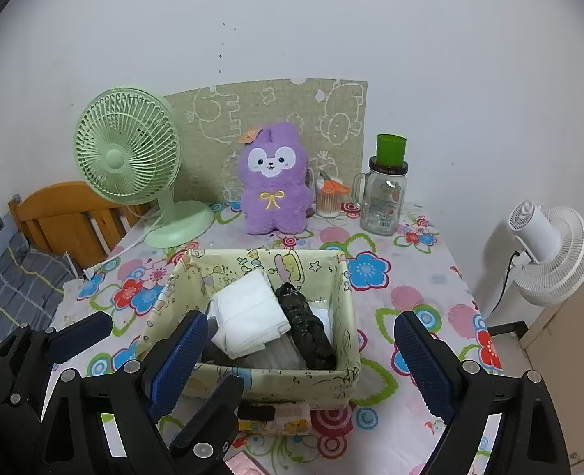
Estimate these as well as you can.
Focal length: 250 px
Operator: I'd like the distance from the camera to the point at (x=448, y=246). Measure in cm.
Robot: 63.4 cm
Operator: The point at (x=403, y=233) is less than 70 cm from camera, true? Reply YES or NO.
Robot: YES
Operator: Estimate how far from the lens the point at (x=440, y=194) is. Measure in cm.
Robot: 55.1 cm
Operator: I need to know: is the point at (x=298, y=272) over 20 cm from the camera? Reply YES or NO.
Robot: YES
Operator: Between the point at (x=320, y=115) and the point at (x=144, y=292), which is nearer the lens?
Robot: the point at (x=144, y=292)
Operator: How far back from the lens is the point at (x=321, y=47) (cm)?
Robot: 39.6 cm
